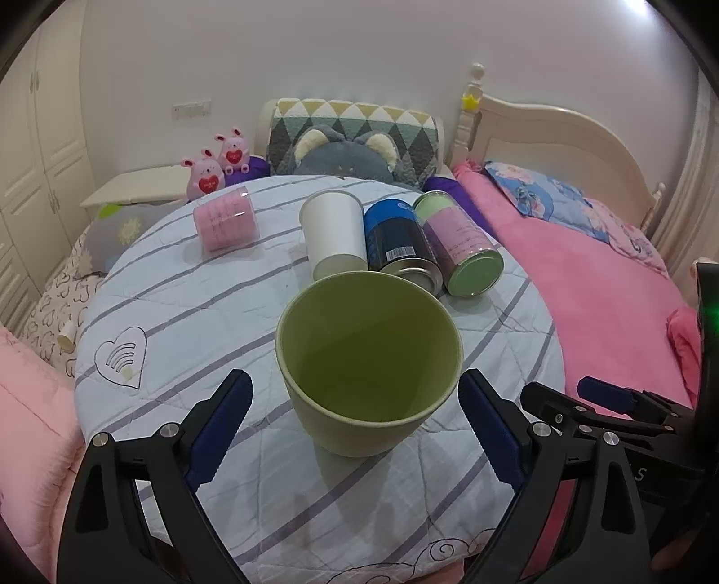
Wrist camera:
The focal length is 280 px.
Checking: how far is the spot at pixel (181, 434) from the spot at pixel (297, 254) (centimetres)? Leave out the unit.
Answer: 25.5
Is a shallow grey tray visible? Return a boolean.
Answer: false
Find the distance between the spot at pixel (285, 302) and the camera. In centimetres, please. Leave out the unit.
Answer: 25.1
